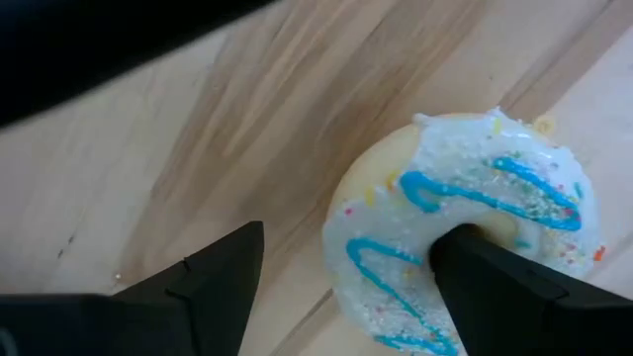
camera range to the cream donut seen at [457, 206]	0.088 m
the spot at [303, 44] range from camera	0.097 m
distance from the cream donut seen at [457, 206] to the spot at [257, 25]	0.078 m
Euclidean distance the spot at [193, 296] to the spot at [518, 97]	0.110 m
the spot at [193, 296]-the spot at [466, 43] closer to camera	The spot at [193, 296]
